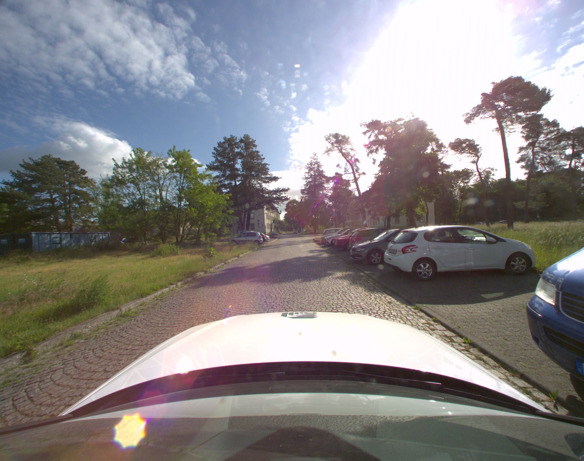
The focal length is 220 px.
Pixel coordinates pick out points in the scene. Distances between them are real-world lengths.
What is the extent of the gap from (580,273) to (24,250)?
2283 centimetres

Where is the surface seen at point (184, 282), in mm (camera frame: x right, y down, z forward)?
(-3630, 1711, 7096)

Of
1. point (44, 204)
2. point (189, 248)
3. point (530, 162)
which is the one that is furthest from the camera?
point (530, 162)

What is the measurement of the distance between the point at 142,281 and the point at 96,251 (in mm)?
16560

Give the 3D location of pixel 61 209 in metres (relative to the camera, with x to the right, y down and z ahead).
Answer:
(-46.31, -3.88, 43.21)

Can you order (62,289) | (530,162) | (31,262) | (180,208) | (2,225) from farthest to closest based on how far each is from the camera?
(530,162) → (2,225) → (180,208) → (31,262) → (62,289)

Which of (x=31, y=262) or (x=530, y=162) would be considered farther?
(x=530, y=162)

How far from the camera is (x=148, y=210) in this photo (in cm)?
2373

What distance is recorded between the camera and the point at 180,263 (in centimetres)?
982

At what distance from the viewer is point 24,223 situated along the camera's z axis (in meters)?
37.9

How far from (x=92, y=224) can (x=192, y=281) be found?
210 ft

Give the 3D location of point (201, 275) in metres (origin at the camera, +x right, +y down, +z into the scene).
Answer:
(-3.59, 1.74, 8.25)

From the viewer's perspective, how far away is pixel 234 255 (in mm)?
13493

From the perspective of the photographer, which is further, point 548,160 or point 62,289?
point 548,160

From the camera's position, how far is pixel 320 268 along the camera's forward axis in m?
8.39

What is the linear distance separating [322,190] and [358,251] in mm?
55322

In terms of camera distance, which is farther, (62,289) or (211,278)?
(211,278)

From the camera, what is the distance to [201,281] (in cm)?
710

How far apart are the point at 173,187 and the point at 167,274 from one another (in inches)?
764

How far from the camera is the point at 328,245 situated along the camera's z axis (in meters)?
19.9

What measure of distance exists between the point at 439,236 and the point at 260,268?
621 centimetres

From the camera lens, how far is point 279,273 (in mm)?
7409

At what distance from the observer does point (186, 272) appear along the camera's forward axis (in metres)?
8.00
